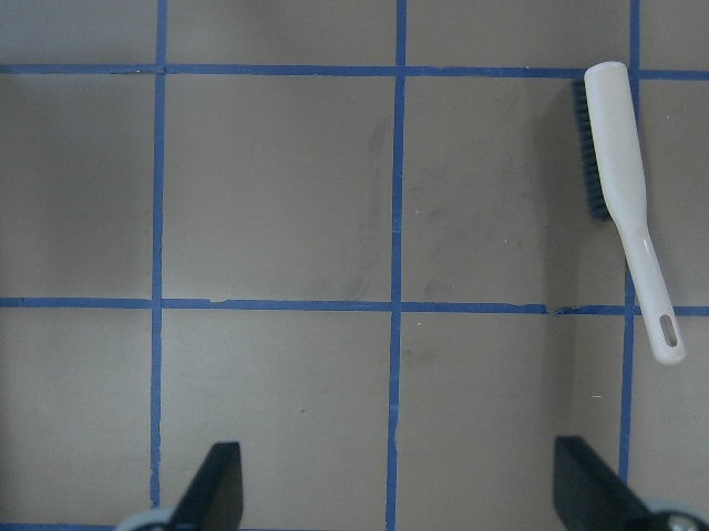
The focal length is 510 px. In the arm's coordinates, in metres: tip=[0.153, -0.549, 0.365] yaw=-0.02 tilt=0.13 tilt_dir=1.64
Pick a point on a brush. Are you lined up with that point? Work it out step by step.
Brush: pixel (614, 176)
Where the gripper would land: (375, 334)
Error right in the image ≈ 0.222 m
Error up in the image ≈ 0.146 m
Image right, in the arm's axes = (cos(yaw), sin(yaw)) = (cos(-0.02), sin(-0.02)) = (1.000, -0.020)
Image up, in the arm's axes = (-sin(yaw), cos(yaw)) = (0.020, 1.000)
Move = error right × image right + error up × image up = 0.222 × (1.000, -0.020) + 0.146 × (0.020, 1.000) = (0.225, 0.142) m
Goal = tip + move = (0.153, -0.549) + (0.225, 0.142) = (0.378, -0.407) m
Length of the move = √(0.225² + 0.142²) = 0.266 m
Lined up (within 0.02 m)? 0.266 ≥ 0.02, so no
